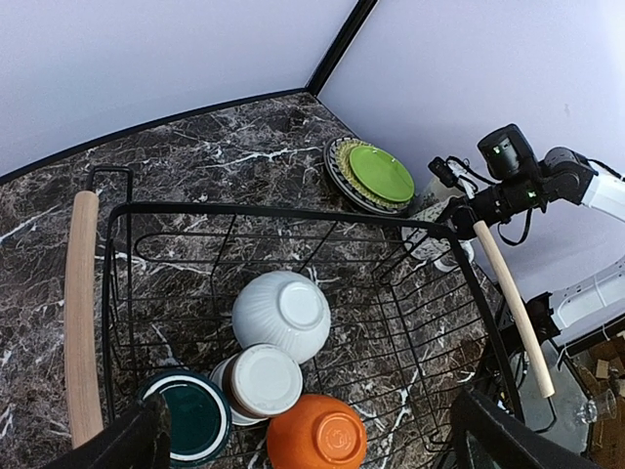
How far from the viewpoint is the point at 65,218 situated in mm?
361

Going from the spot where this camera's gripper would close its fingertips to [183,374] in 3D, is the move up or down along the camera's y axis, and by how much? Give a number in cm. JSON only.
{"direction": "down", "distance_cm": 5.6}

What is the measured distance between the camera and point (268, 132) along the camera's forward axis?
2.087 ft

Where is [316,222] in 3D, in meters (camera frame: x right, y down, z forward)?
(0.021, -0.022, 0.559)

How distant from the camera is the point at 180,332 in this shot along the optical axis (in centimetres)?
36.1

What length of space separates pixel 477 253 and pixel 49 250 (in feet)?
2.78

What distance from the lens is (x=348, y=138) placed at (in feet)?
2.27

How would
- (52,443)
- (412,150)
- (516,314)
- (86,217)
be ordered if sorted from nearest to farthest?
(86,217) < (52,443) < (516,314) < (412,150)

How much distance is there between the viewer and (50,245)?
333 millimetres

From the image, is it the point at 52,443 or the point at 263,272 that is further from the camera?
the point at 263,272

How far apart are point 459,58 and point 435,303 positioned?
20.67 inches

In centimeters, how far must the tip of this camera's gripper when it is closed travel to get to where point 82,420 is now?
12.3

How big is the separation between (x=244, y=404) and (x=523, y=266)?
0.75m

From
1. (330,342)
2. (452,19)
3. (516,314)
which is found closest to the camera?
(516,314)

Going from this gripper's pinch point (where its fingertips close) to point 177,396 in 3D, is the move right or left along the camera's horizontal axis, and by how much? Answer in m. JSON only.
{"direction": "left", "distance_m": 0.101}

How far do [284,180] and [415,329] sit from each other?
333 millimetres

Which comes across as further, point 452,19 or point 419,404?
point 452,19

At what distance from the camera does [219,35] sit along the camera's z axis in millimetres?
489

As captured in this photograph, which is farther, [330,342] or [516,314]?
[330,342]

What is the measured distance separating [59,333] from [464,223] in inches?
22.12

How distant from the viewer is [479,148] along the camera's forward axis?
0.43 metres

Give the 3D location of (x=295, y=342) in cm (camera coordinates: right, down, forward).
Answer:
(-0.9, 11.1, 33.6)

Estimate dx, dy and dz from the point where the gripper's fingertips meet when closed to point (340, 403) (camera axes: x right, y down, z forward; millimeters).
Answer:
(37, 129, 242)

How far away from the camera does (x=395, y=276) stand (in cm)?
57.6

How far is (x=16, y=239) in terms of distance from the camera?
1.022 feet

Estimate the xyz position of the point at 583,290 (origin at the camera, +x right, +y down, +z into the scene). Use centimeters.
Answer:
(49.1, 9.6, 44.1)

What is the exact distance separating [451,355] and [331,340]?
24.7 centimetres
